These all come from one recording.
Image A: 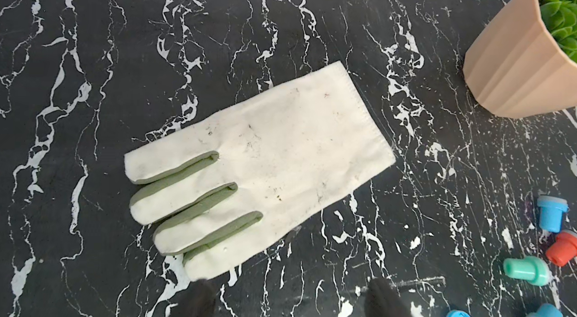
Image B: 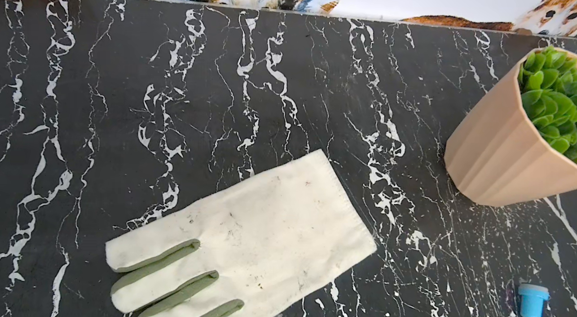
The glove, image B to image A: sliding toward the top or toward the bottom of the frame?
Toward the top

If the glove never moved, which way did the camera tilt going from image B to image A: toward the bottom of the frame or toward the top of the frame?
Toward the bottom of the frame

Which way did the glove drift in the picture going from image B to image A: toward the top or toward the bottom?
Toward the top

